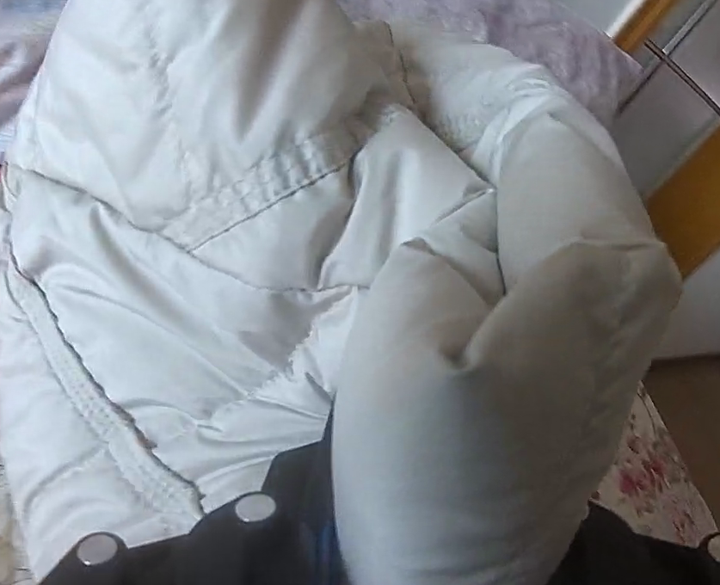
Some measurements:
[request] What's the depth to pixel <429, 19> (mm)?
[reply] 457 mm.
[request] How far from pixel <261, 553> is pixel <555, 38> (mm)?
[reply] 640 mm.
[request] Distance of pixel <696, 89> from camera < 2000 mm? (yes/no)
[reply] Yes.
[request] Which one is farther, camera-wise: pixel <677, 471> or pixel <608, 566>?
[reply] Pixel <677, 471>.
[request] camera to pixel <261, 553> longer than camera to pixel <555, 38>? (yes/no)
[reply] No.
